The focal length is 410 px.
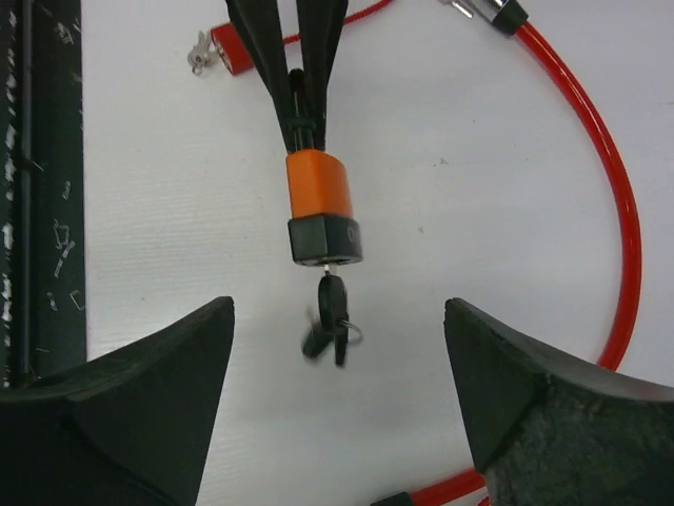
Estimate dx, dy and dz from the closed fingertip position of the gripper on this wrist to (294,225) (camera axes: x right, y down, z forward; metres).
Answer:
(-0.016, -0.030, 0.001)

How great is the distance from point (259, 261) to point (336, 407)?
113 mm

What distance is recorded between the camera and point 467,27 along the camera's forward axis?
1.181 ft

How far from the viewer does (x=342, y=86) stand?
32.8 centimetres

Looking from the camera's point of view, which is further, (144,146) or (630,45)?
(630,45)

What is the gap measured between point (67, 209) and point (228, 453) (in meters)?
0.20

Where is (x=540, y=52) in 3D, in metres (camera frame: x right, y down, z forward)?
(0.173, -0.178, 0.353)

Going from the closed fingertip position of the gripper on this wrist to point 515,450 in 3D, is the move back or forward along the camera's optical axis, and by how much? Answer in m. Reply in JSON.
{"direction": "back", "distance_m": 0.061}

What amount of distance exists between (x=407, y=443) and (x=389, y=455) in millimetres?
15

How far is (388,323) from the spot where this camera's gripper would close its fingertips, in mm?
154

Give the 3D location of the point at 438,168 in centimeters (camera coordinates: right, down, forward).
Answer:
(7.8, -7.1, 32.8)

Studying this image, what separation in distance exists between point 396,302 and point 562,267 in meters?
0.14

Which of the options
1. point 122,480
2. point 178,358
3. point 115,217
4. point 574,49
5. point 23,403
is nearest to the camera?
point 23,403

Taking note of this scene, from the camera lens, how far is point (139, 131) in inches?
11.61

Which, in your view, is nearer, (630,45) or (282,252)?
(282,252)

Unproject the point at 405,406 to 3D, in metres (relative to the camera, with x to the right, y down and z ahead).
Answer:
(0.045, 0.104, 0.287)

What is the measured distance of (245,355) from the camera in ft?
0.91

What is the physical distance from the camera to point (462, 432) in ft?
0.95

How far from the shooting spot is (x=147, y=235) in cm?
28.2

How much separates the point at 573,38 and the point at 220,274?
38.0 cm

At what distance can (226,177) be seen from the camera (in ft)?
0.98

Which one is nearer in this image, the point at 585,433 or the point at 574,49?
the point at 585,433

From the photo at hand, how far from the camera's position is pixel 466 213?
0.32 metres

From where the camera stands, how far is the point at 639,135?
1.208 ft

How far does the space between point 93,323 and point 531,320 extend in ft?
1.02

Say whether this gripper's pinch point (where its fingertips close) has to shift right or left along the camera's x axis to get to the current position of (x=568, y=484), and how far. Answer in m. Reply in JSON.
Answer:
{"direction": "right", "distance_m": 0.040}

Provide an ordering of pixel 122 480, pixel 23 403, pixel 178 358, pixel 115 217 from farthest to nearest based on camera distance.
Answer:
pixel 115 217, pixel 178 358, pixel 122 480, pixel 23 403
